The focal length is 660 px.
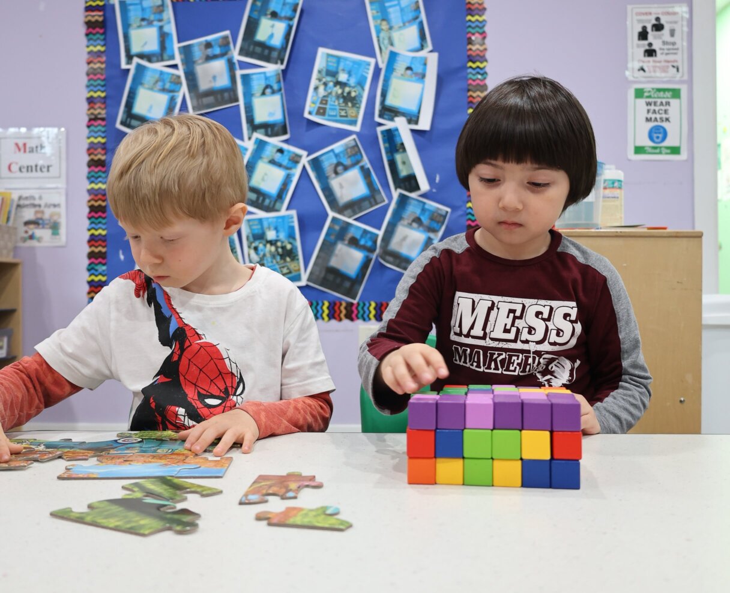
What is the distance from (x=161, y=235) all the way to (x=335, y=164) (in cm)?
172

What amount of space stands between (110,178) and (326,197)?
5.51ft

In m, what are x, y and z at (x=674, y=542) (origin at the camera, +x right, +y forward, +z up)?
(0.23, 0.50, -0.19)

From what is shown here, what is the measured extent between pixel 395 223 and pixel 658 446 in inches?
74.1

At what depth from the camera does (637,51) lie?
2.54 meters

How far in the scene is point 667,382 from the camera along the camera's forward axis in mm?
1717

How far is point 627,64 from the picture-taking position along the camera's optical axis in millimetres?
2549

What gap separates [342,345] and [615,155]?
1.30 metres

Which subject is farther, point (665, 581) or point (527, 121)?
point (527, 121)

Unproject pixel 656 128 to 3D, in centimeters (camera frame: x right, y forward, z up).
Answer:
(112, 255, 65)

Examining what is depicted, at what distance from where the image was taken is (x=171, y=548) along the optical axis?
1.59 feet

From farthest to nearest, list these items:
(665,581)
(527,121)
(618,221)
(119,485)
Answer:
(618,221) > (527,121) > (119,485) > (665,581)

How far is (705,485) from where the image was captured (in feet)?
2.10

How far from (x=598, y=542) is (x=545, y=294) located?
561 mm

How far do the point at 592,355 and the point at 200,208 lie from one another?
63 centimetres

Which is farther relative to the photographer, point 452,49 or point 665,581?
point 452,49

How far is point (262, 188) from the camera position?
8.59 feet

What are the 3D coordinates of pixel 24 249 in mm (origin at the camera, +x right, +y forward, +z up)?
(-1385, 2695, 189)

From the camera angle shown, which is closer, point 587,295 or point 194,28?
point 587,295

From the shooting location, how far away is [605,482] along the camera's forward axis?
0.65 m

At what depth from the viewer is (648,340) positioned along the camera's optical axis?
1.71m

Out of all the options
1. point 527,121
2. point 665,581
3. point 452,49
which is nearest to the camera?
point 665,581

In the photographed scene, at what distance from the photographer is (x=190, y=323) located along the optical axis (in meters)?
1.04
